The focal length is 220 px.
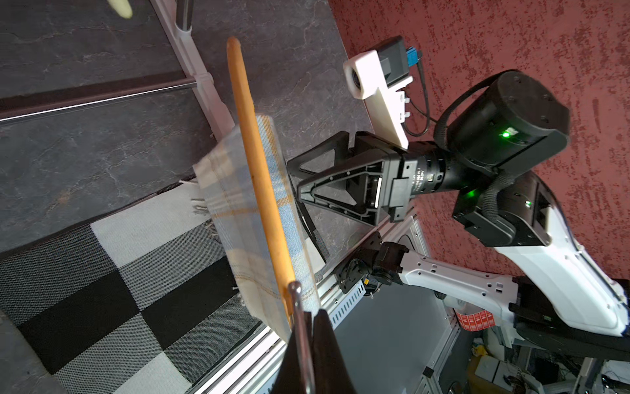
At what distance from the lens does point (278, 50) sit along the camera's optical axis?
0.55 metres

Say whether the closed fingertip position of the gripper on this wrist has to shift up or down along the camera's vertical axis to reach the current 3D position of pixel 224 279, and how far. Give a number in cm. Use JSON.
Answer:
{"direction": "down", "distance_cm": 10.1}

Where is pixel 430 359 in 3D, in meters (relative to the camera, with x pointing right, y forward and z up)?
(0.415, 0.773, -0.537)

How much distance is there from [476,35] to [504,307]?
1.756ft

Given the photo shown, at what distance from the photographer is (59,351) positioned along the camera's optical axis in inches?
11.94

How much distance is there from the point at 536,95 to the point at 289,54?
524 millimetres

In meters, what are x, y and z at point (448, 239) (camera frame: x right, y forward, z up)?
(0.464, 0.756, -0.141)

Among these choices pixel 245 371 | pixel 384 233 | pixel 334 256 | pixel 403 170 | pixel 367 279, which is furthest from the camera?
pixel 384 233

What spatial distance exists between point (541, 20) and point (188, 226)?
2.507 feet

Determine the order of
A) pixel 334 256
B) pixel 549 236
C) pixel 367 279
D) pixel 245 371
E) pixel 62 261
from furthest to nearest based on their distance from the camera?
pixel 367 279, pixel 334 256, pixel 245 371, pixel 62 261, pixel 549 236

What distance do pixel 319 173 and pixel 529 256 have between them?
244mm

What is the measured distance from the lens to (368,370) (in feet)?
2.01

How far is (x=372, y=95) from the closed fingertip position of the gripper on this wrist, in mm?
182

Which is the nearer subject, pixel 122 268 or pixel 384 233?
pixel 122 268

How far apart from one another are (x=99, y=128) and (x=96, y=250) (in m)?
0.18

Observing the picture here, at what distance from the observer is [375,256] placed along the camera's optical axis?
567 mm

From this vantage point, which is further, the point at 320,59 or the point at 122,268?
the point at 320,59

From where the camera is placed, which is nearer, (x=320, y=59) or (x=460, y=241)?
(x=320, y=59)

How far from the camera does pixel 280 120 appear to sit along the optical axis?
0.54m

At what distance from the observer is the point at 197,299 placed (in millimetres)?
398

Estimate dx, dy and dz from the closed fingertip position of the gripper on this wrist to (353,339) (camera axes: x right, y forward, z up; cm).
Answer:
(11.0, 49.7, -30.9)

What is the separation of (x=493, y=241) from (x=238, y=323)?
0.43 metres

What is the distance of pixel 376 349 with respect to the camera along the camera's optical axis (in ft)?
2.08

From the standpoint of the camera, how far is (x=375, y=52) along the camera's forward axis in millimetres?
178

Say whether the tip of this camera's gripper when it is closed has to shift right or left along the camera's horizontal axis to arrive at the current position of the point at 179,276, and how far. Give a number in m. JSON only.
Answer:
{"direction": "left", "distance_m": 0.232}

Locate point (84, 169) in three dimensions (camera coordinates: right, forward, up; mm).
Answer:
(-349, 338, 37)

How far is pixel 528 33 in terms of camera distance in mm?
447
